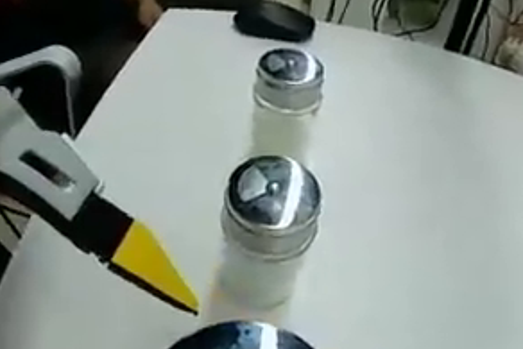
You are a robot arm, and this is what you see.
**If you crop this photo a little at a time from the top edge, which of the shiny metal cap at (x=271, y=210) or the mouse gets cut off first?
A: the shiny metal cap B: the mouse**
B

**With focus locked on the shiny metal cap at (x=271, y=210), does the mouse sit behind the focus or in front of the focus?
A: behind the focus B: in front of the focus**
A

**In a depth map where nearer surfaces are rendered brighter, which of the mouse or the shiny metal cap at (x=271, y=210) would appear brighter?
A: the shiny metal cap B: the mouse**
A

